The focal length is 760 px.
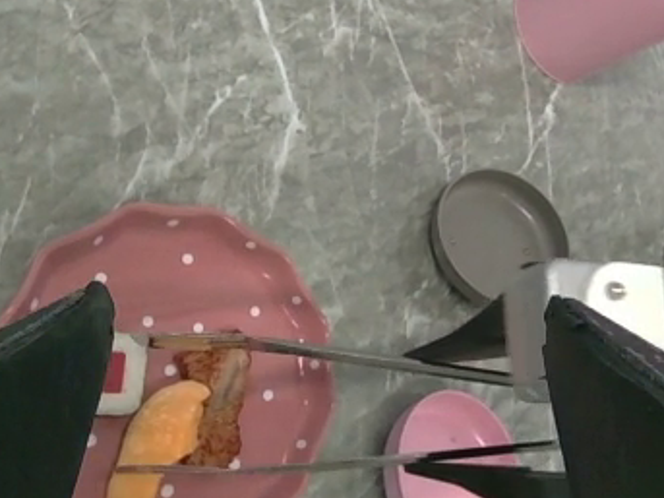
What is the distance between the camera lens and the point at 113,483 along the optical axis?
1.295ft

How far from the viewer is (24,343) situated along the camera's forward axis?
115 millimetres

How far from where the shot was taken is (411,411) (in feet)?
1.597

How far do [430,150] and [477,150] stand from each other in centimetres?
5.0

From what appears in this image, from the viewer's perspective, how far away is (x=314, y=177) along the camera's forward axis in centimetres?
51.5

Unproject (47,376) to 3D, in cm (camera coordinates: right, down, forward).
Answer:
(-4.5, 2.0, 12.3)

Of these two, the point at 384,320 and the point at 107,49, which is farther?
the point at 384,320

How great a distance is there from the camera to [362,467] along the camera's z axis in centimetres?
49.3

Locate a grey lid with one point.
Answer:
[500, 237]

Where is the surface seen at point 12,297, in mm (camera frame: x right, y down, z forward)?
(-166, 25, 400)

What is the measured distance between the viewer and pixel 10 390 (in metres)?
0.110

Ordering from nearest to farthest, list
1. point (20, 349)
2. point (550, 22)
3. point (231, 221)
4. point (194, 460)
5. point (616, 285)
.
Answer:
point (20, 349)
point (616, 285)
point (194, 460)
point (231, 221)
point (550, 22)

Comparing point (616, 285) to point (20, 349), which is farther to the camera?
point (616, 285)

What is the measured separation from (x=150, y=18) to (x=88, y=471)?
27.0 cm

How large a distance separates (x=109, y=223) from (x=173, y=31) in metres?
0.142

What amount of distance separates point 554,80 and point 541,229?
0.539 feet

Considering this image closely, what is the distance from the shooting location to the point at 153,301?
43.0cm

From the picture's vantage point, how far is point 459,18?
2.049ft
